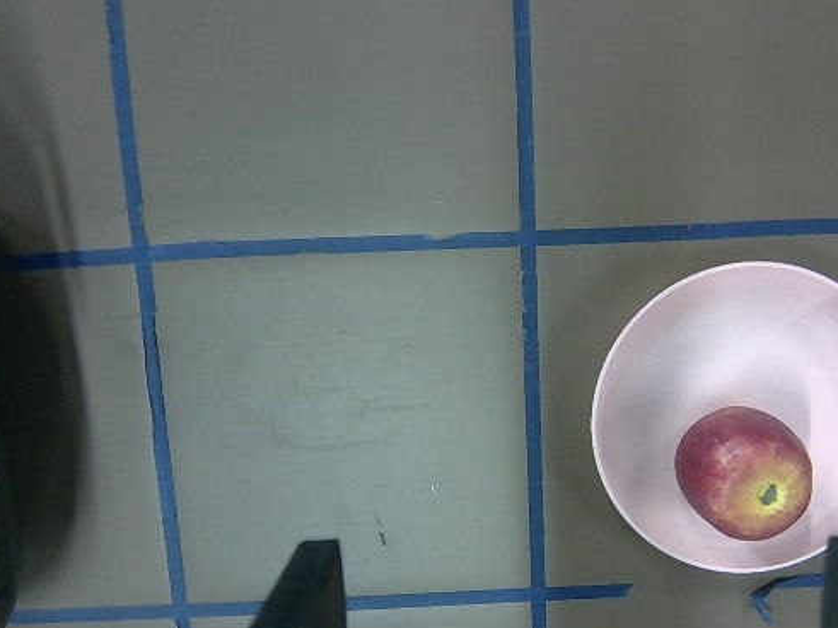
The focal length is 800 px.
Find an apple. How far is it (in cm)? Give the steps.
Position in the image: (743, 470)
Opposite edges: (696, 423), (794, 521)
Size in the image = √((794 - 696)² + (521 - 423)²) = 139 px
Real size ≈ 7.8 cm
Distance = focal length × real size / size in the image = 800 × 7.8 / 139 = 44.9 cm
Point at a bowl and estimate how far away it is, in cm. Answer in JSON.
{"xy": [770, 337], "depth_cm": 50.8}
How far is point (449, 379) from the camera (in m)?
0.512
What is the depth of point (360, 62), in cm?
47.7
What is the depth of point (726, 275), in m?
0.481
